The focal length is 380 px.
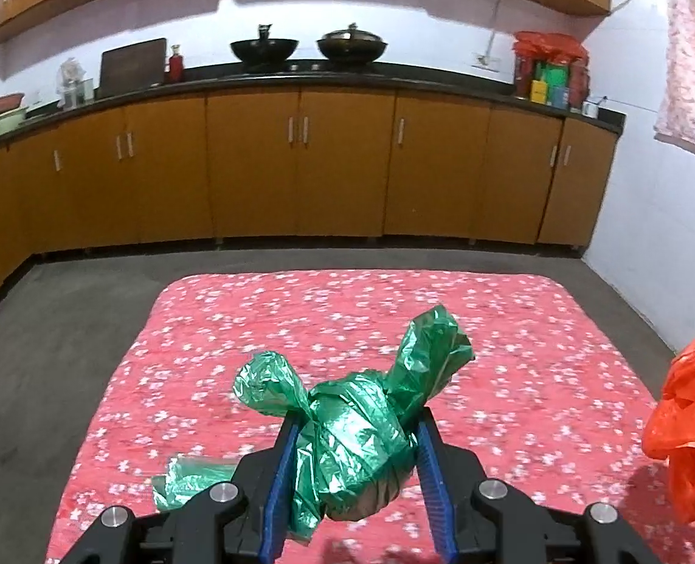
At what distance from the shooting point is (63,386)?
902 millimetres

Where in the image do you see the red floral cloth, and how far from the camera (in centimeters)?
(349,319), 39.4 centimeters

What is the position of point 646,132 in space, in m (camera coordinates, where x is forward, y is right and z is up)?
(1.244, 1.379, 0.766)

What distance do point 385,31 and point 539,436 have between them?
204.0cm

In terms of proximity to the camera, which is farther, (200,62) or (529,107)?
(200,62)

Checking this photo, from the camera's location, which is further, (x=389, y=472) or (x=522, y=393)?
(x=522, y=393)

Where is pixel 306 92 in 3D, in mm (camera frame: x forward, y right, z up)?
(1342, -165, 751)

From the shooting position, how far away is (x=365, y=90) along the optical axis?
135.3 centimetres

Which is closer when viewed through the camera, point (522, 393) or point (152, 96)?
point (522, 393)

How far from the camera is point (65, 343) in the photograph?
1.069 m

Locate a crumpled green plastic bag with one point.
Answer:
[349,448]

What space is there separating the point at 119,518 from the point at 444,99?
1.613 m

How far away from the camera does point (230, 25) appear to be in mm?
1573

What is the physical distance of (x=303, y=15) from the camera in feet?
5.228

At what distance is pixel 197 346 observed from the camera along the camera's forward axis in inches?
13.58

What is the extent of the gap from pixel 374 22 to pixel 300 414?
210.5cm

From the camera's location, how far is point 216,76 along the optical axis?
1700mm

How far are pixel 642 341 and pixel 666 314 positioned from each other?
0.194m

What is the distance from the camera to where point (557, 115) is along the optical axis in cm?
141.1
